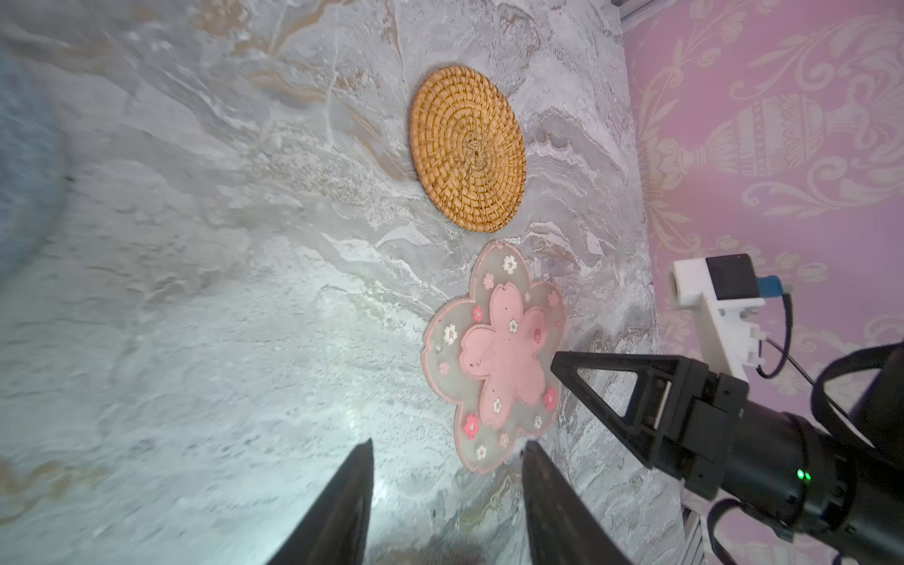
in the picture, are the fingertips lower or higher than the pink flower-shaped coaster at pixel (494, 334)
lower
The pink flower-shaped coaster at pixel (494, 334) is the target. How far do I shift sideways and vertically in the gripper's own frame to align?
right by 3.7 centimetres, down by 5.5 centimetres
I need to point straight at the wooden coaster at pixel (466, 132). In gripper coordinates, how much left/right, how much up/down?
right by 1.5 centimetres, up by 7.3 centimetres
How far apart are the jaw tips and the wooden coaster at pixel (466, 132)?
19.3 centimetres
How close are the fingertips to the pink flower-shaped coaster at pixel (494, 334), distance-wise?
14.8 centimetres
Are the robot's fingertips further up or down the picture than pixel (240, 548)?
up
